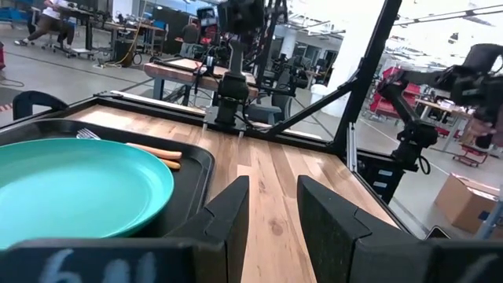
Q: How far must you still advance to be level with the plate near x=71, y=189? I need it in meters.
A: 0.212
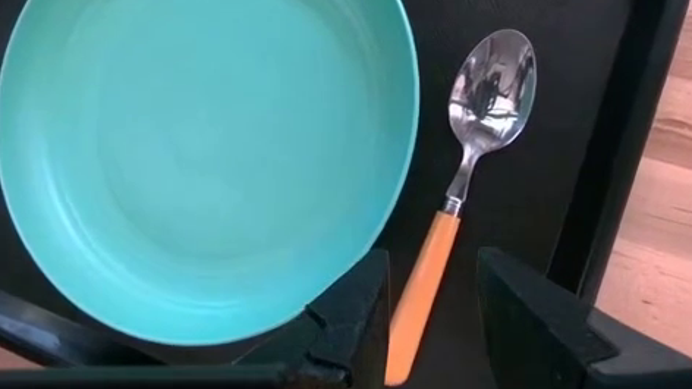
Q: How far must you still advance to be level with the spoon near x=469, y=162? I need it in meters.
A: 0.149
